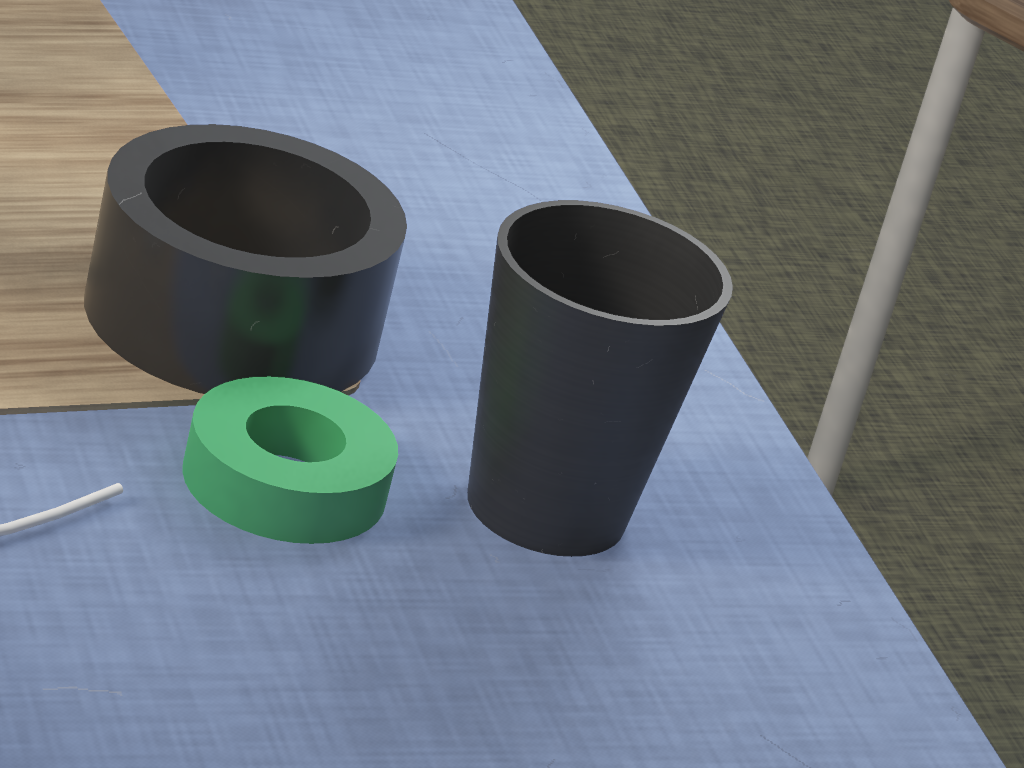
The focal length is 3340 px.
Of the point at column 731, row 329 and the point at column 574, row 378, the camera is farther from the point at column 731, row 329.
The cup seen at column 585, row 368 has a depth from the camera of 1.007 m.
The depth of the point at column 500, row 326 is 1.022 m.
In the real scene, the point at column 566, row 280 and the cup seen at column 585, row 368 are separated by 0.064 m, point to point.
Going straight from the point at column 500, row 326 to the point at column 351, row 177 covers 0.129 m.
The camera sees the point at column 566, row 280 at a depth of 1.065 m.
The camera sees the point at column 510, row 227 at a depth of 1.031 m.
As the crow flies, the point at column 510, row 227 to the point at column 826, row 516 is 0.160 m.
